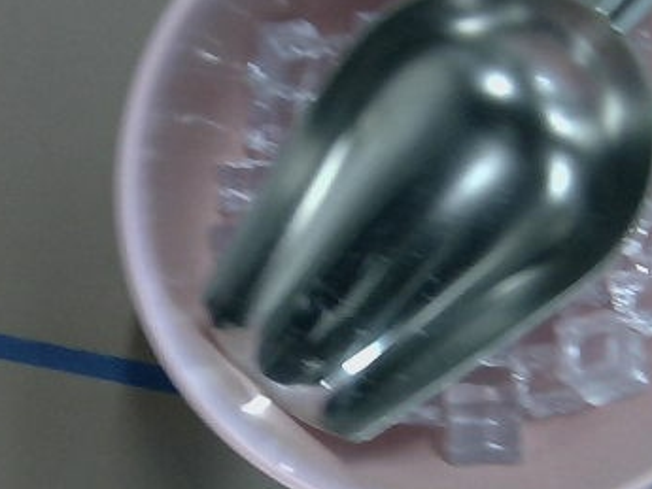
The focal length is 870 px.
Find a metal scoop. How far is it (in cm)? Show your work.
Position in the image: (463, 172)
Edge pixels: (376, 23), (634, 214)
Span in the image = √((634 - 376)² + (214 - 23)²) = 321 px
Physical span ≈ 9.2 cm
Distance from the camera = focal length × physical span / span in the image = 870 × 9.2 / 321 = 24.9 cm
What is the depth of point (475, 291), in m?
0.267
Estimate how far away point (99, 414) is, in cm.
34.8
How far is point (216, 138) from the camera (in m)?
0.305
